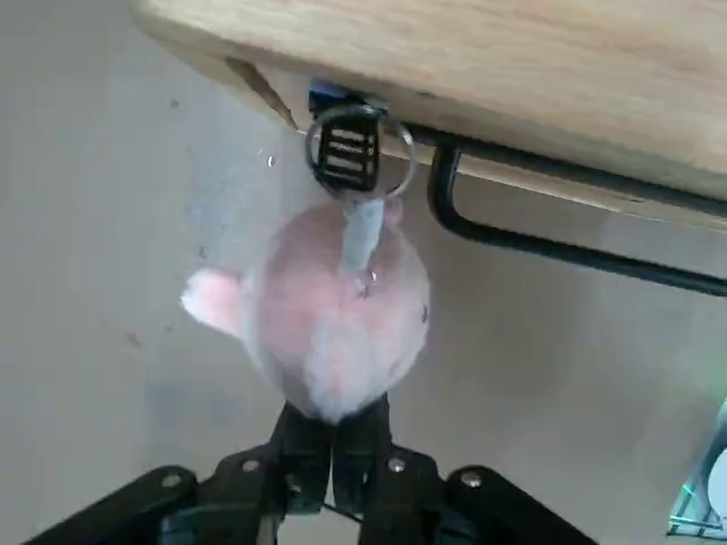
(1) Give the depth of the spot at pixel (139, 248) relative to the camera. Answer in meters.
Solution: Around 0.394m.
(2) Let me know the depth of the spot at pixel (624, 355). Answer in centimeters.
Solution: Around 47.7cm.
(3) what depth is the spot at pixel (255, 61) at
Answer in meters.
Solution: Around 0.082m.
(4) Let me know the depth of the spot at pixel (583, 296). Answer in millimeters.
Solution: Around 452mm.
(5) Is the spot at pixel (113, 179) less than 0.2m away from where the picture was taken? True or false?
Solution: False.
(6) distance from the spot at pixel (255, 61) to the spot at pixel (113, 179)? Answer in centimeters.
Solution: Around 35.7cm.
